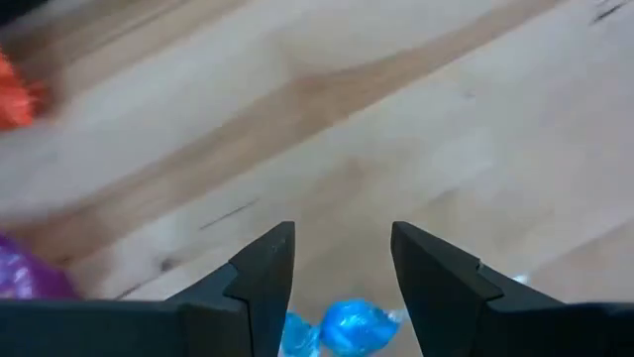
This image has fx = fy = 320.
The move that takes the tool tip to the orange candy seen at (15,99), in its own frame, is 124 millimetres to the left, 44 millimetres up and 25 millimetres forward.
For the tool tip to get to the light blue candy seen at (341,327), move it 2 millimetres to the left, 37 millimetres down and 2 millimetres back.
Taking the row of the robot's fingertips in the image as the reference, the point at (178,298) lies below it.
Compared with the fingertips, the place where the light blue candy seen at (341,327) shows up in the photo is lower.
